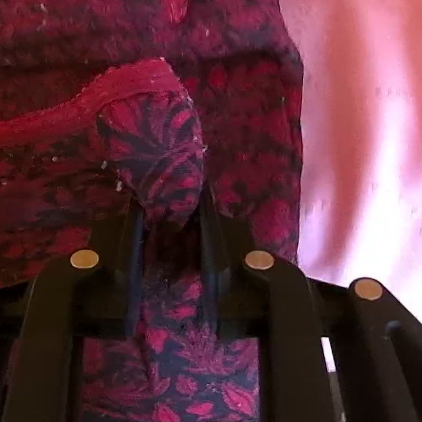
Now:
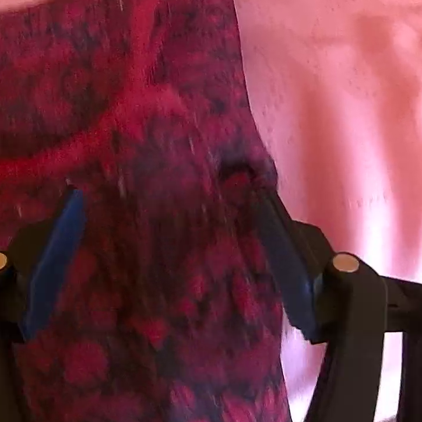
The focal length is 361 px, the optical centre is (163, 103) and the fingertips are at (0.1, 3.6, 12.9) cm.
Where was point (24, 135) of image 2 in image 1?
[80, 33]
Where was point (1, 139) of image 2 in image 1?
[59, 37]
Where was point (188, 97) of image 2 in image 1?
out of view
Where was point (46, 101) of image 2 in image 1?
[100, 3]
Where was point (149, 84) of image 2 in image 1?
out of view
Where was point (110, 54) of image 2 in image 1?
out of view
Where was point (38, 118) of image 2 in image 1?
[92, 17]
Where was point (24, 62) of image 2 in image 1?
out of view
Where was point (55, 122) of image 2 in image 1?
[108, 18]
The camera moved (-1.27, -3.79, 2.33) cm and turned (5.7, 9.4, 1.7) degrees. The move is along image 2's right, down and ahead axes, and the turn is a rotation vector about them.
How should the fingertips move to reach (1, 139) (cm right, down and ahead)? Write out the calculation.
Same point in image 1: (59, 37)
Lens distortion: too large to triangulate
Depth by eye ≈ 18.1 cm
Right of the camera ≈ -8.8 cm
Down from the camera ≈ 2.0 cm
From the fingertips = (right, down, depth) − fingertips = (-8.8, 2.0, 18.1) − (0.1, 3.6, 12.9) = (-8.9, -1.6, 5.2) cm
Would the fingertips close on that exact spot? no
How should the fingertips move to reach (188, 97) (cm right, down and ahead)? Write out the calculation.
Same point in image 1: out of view, so can't triangulate
Depth by eye ≈ 17.2 cm
Right of the camera = (x − centre x) × depth / focal length = (188 − 163) × 17.2 / 361 = 1.2 cm
Down from the camera = (y − centre y) × depth / focal length = (97 − 103) × 17.2 / 361 = -0.3 cm
From the fingertips = (right, down, depth) − fingertips = (1.2, -0.3, 17.2) − (0.1, 3.6, 12.9) = (1.1, -3.9, 4.3) cm
Would the fingertips close on that exact spot? no
